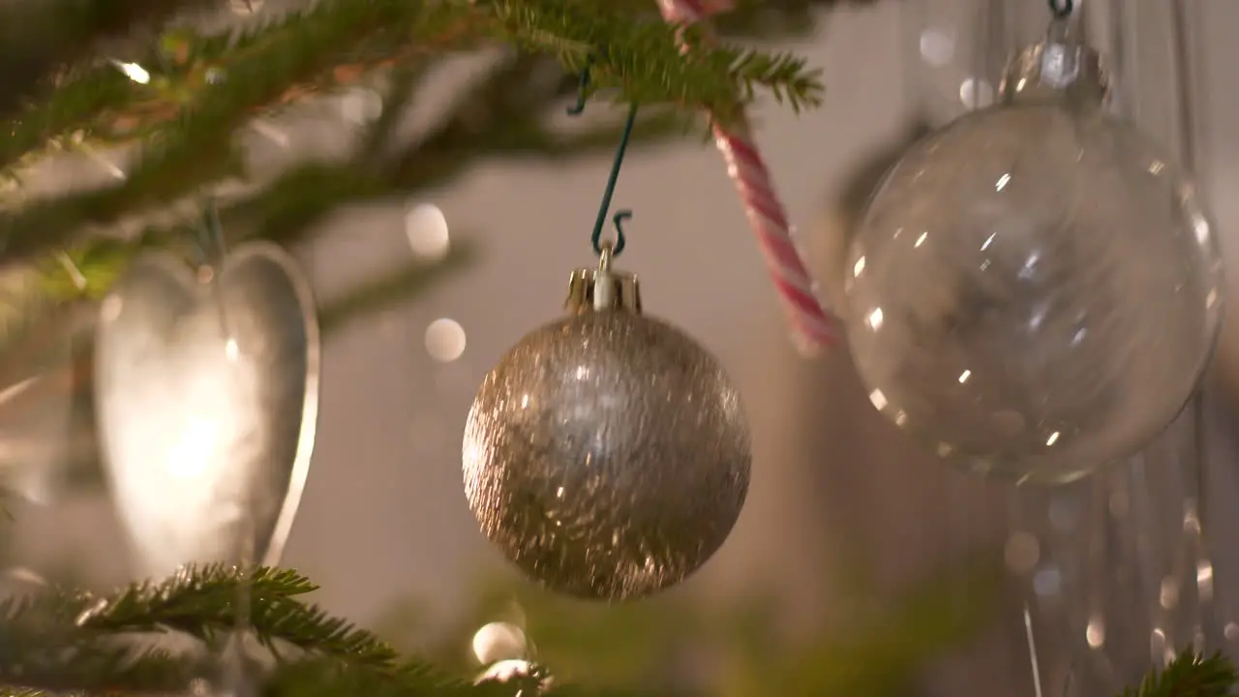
Input: need width of the gold glitter bauble near (607, 455)
Tell me briefly.
Output: Close to 0.057 m.
Input: What's the grasp width for the ornament cap loop near (1057, 71)? Tell me briefly.
Output: Somewhere near 0.022 m.
Input: will need to grip the small round ornament near (1035, 281), how wide is it
Tell me briefly.
Output: Around 0.075 m, I'd say.
Input: Planning a pinch grasp on the silver heart ornament near (208, 405): how wide is it? Answer in a sentence.
Output: I'd put it at 0.054 m.
Input: i need the depth for the silver heart ornament near (208, 405)
Answer in a sentence.
Output: It's about 0.328 m away.
